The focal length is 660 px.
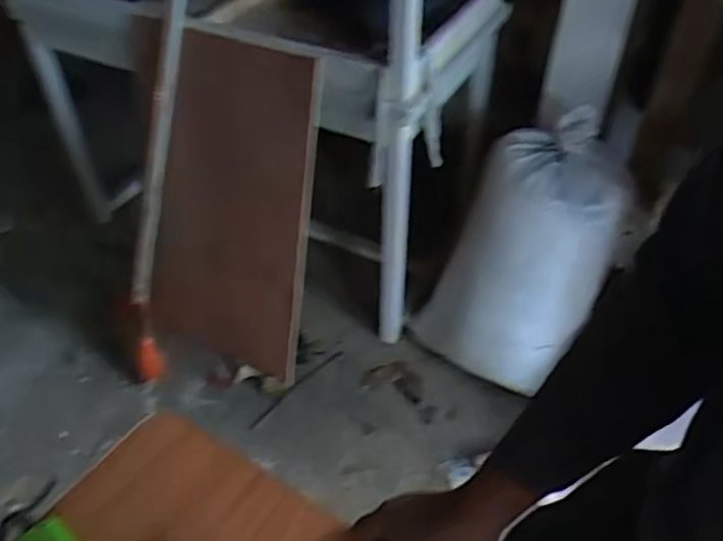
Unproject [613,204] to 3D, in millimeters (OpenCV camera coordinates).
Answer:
(612, -159, 1599)

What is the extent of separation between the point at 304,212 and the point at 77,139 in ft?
2.972

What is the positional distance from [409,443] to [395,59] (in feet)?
3.092

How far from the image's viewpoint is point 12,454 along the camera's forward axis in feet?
5.532

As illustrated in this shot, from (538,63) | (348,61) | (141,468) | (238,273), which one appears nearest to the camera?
(141,468)

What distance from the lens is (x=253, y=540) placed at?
24.56 inches

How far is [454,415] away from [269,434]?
1.591 ft

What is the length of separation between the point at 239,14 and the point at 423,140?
707 mm

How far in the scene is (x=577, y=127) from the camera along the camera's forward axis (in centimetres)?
161.6

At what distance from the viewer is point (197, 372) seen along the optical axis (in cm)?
187.7

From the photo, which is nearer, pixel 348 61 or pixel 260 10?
pixel 348 61

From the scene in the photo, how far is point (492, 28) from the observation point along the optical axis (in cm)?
180.4

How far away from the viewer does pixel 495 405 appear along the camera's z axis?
1742 millimetres

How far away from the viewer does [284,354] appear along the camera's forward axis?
74.69 inches

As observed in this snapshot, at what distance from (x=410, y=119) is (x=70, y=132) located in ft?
4.148

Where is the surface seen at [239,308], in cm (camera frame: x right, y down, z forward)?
(-33.8, 10.6, 183.1)

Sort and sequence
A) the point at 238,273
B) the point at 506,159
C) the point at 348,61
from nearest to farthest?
the point at 348,61, the point at 506,159, the point at 238,273

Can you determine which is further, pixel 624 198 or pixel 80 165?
pixel 80 165

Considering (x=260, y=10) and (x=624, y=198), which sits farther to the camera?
(x=260, y=10)

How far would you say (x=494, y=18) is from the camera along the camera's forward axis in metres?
1.804

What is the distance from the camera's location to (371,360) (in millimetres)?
1872

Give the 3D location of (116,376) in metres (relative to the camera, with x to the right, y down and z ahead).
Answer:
(-0.713, 0.310, 1.919)

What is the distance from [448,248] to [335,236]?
52.0 centimetres
